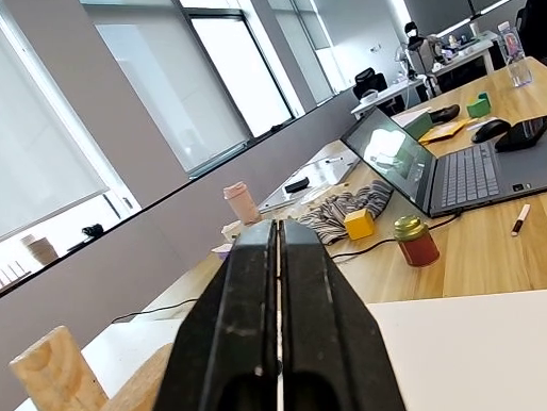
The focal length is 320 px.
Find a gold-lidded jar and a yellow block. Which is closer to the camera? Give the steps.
Gold-lidded jar: at (415, 242), depth: about 51.9 cm
Yellow block: at (359, 225), depth: about 71.0 cm
Depths: 51.9 < 71.0
Closer: gold-lidded jar
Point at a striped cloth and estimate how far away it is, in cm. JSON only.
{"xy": [330, 214], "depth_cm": 85.0}
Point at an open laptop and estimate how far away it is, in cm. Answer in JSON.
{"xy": [458, 171], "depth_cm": 74.6}
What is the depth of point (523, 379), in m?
0.285
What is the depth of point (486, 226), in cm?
53.9
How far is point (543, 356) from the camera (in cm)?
29.4
